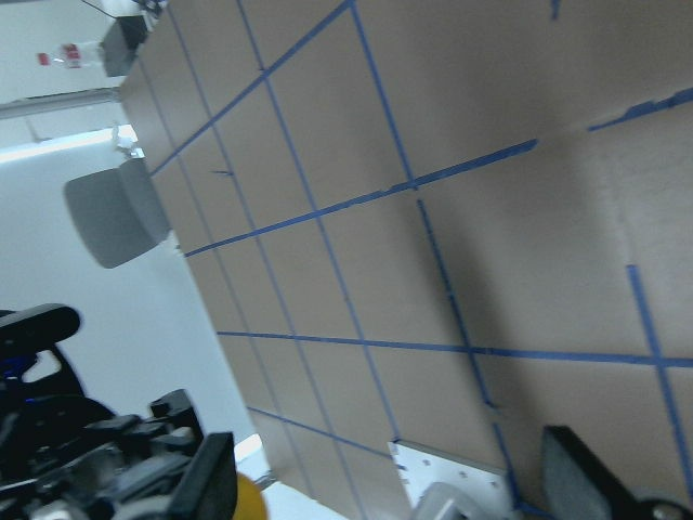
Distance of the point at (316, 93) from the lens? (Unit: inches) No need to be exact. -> 29
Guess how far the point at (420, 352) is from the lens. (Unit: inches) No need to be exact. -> 30
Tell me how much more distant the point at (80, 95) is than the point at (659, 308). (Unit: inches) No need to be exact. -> 33
